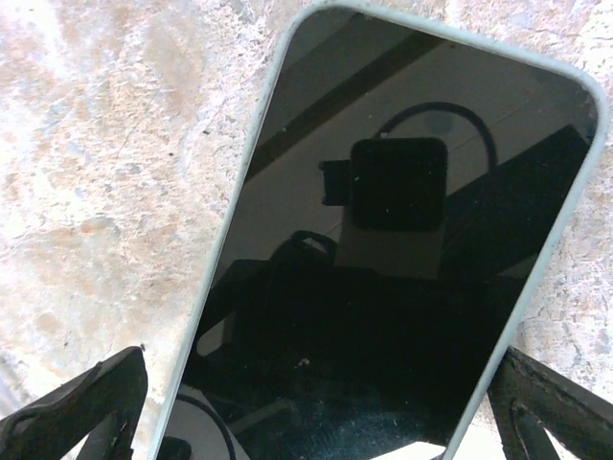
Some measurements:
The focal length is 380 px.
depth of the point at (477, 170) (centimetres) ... 8
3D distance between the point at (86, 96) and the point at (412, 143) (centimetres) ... 9
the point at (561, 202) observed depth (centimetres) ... 8
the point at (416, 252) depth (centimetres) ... 9
